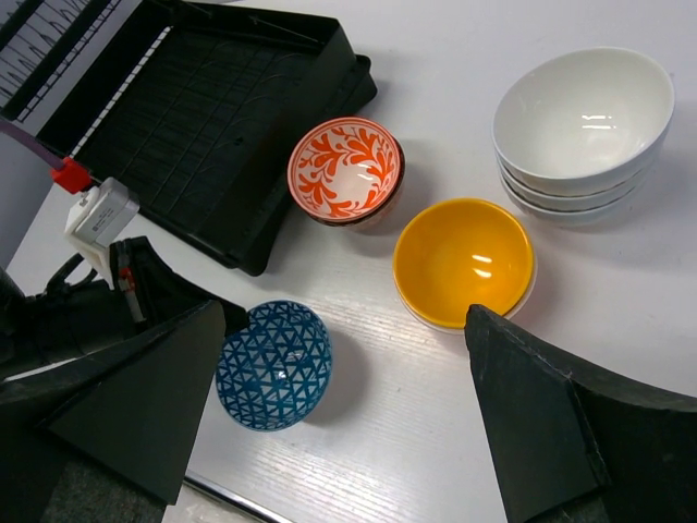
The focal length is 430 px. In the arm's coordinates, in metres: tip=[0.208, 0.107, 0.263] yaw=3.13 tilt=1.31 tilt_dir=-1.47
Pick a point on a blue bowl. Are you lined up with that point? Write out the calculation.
Blue bowl: pixel (274, 365)
Spot straight below the gripper: (467, 391)
Offset right in the picture ≈ -0.173 m
Offset up in the picture ≈ 0.026 m
Picture right, in the arm's axes = (cos(yaw), sin(yaw)) = (cos(3.13), sin(3.13)) = (-1.000, 0.012)
Picture up, in the arm's axes = (-sin(yaw), cos(yaw)) = (-0.012, -1.000)
Move = offset right × picture right + offset up × picture up = -0.173 × (-1.000, 0.012) + 0.026 × (-0.012, -1.000) = (0.173, -0.028) m
New position = tip + move = (0.208, 0.107) + (0.173, -0.028) = (0.381, 0.079) m
Length of the move = √(0.173² + (-0.028)²) = 0.175 m
Lined up (within 0.02 m)? 0.175 ≥ 0.02, so no
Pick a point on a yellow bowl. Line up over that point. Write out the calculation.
Yellow bowl: pixel (463, 255)
Spot straight below the gripper: (467, 391)
Offset right in the picture ≈ 0.013 m
Offset up in the picture ≈ 0.113 m
Picture right, in the arm's axes = (cos(yaw), sin(yaw)) = (cos(3.13), sin(3.13)) = (-1.000, 0.012)
Picture up, in the arm's axes = (-sin(yaw), cos(yaw)) = (-0.012, -1.000)
Move = offset right × picture right + offset up × picture up = 0.013 × (-1.000, 0.012) + 0.113 × (-0.012, -1.000) = (-0.014, -0.113) m
New position = tip + move = (0.208, 0.107) + (-0.014, -0.113) = (0.194, -0.006) m
Length of the move = √((-0.014)² + (-0.113)²) = 0.114 m
Lined up already (within 0.02 m)? 0.114 ≥ 0.02, so no
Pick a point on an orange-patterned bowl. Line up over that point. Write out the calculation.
Orange-patterned bowl: pixel (346, 163)
Spot straight below the gripper: (467, 391)
Offset right in the picture ≈ -0.102 m
Offset up in the picture ≈ 0.239 m
Picture right, in the arm's axes = (cos(yaw), sin(yaw)) = (cos(3.13), sin(3.13)) = (-1.000, 0.012)
Picture up, in the arm's axes = (-sin(yaw), cos(yaw)) = (-0.012, -1.000)
Move = offset right × picture right + offset up × picture up = -0.102 × (-1.000, 0.012) + 0.239 × (-0.012, -1.000) = (0.099, -0.240) m
New position = tip + move = (0.208, 0.107) + (0.099, -0.240) = (0.307, -0.133) m
Length of the move = √(0.099² + (-0.240)²) = 0.260 m
Lined up already (within 0.02 m)? 0.260 ≥ 0.02, so no
